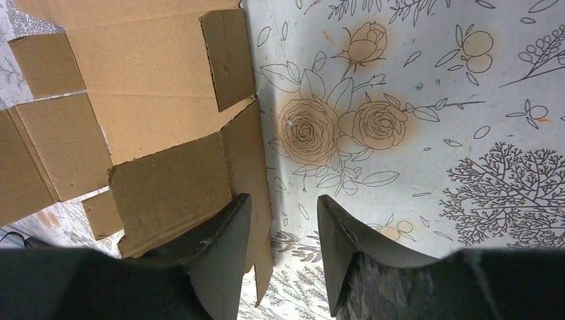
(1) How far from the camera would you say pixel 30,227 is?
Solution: Roughly 51 cm.
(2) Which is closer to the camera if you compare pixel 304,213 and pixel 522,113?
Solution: Pixel 522,113.
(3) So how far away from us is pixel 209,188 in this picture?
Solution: Roughly 13 cm.
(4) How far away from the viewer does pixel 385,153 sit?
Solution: Roughly 15 cm.
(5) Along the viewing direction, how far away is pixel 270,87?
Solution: Roughly 17 cm.
